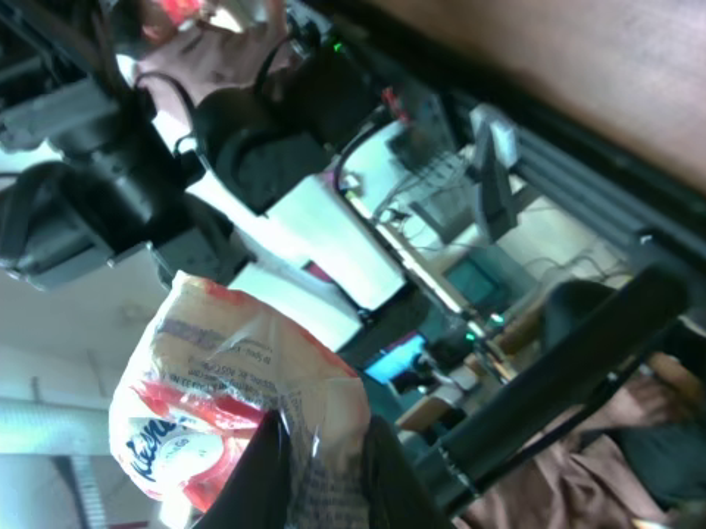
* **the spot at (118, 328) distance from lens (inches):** 104.8
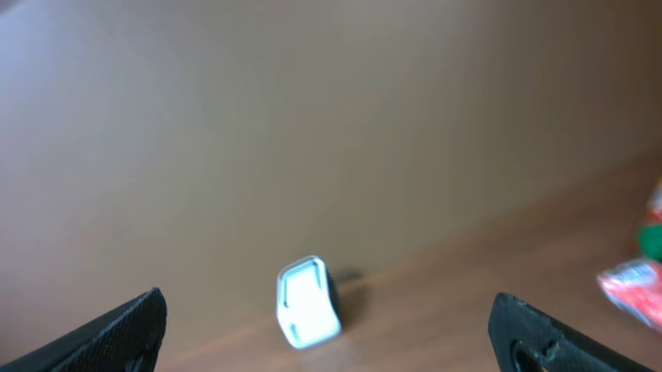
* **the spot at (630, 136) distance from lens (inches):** 22.0
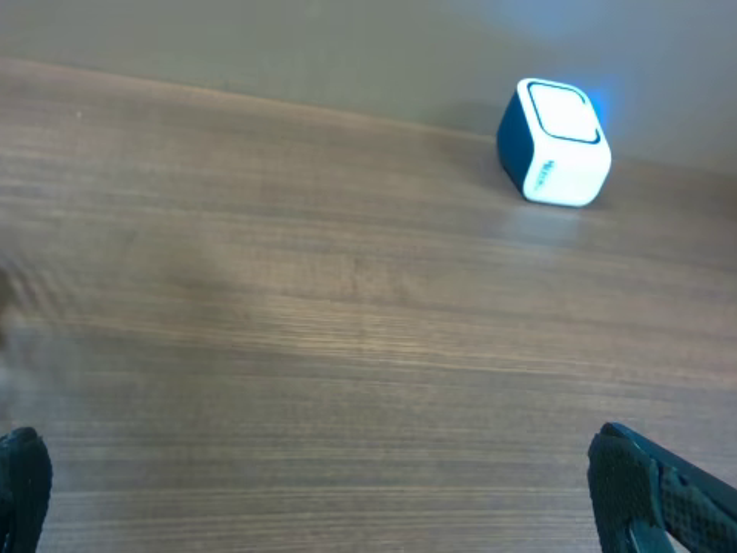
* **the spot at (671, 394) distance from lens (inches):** 14.3
